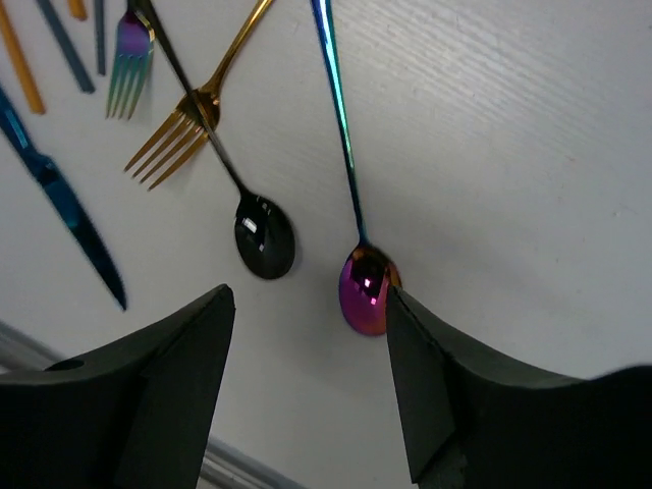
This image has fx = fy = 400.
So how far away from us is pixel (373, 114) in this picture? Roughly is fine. 23 centimeters
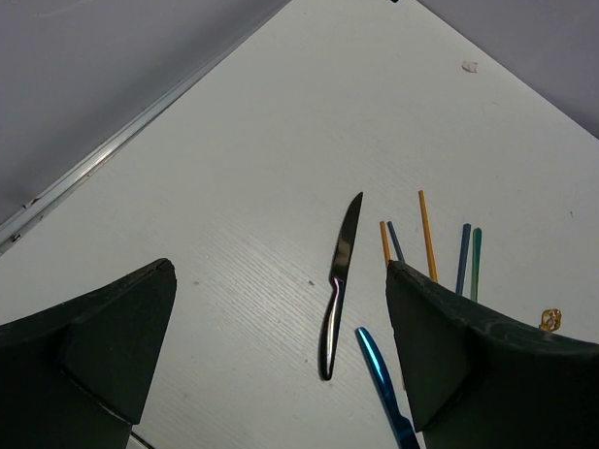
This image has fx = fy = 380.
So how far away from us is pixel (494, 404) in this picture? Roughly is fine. 7 centimeters
